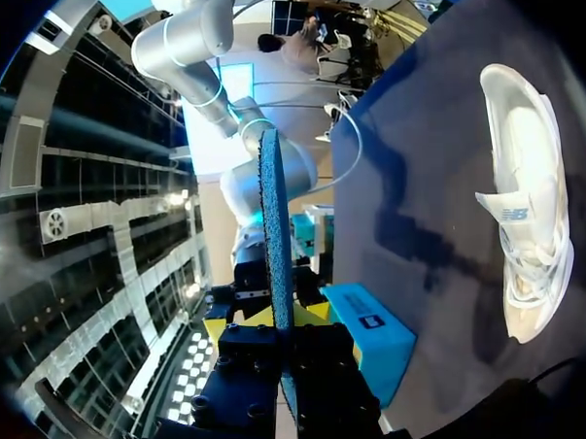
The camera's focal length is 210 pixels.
What is the distance between the camera and point x=188, y=310 (cm)? 564 cm
distance from camera to point x=216, y=202 (cm)? 224 cm
Determine whether point x=431, y=130 or point x=180, y=178 is closer to the camera. point x=431, y=130
